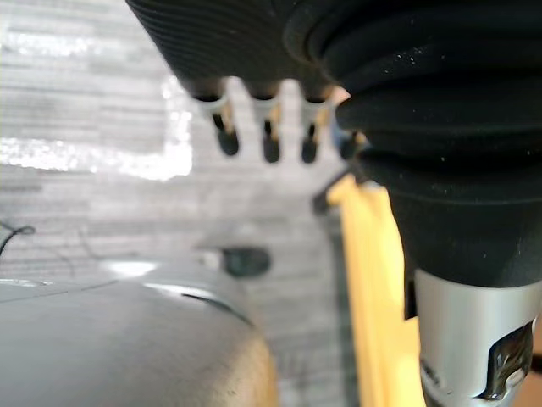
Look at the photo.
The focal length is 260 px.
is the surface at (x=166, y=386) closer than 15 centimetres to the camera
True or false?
True.
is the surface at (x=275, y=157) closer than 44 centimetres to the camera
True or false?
True.
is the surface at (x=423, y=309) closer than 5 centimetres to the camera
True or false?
False.
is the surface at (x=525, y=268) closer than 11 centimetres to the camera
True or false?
True.
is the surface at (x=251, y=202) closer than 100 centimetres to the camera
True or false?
True.
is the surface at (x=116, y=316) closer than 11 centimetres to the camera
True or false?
False.
